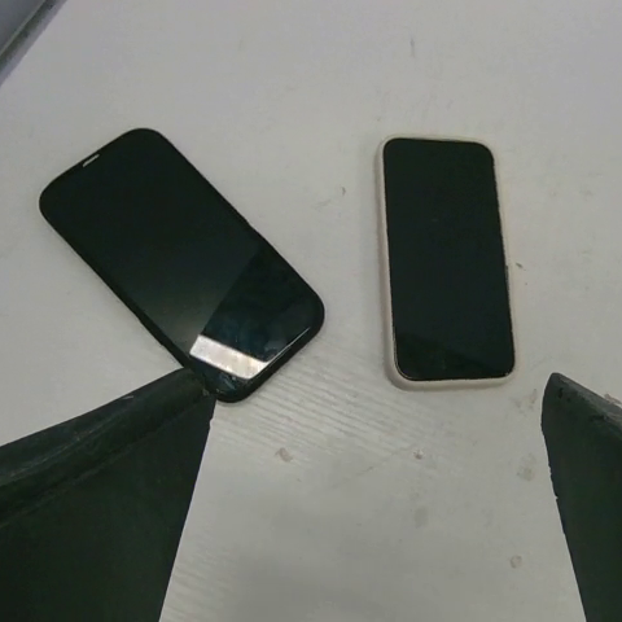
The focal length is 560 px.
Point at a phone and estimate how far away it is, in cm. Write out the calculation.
Position in the image: (226, 305)
Edge pixels: (84, 159), (283, 363)
Span in pixels = √((283 - 84)² + (363 - 159)²) = 285 px
True span ≈ 15.6 cm
Depth = focal length × true span / span in pixels = 560 × 15.6 / 285 = 30.7 cm
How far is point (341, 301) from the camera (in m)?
0.316
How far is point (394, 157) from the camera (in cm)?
33.0
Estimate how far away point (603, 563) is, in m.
0.103
